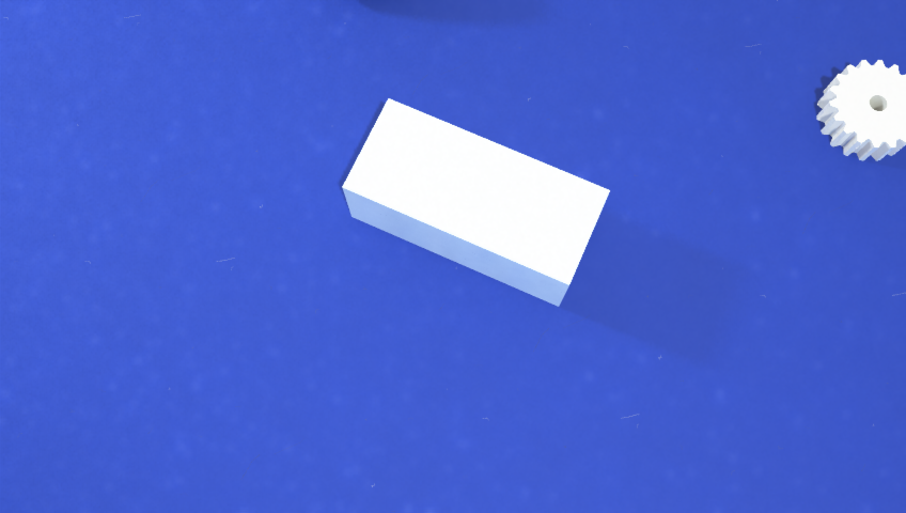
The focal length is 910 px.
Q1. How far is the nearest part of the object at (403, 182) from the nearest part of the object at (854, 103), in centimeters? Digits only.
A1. 15

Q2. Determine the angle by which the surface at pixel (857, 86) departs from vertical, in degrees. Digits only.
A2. 90

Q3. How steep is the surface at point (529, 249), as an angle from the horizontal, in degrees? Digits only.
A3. 0

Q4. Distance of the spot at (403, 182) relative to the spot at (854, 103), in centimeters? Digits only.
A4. 27

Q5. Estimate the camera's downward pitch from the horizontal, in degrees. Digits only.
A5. 73

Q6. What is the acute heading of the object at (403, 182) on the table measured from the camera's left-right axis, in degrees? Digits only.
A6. 24

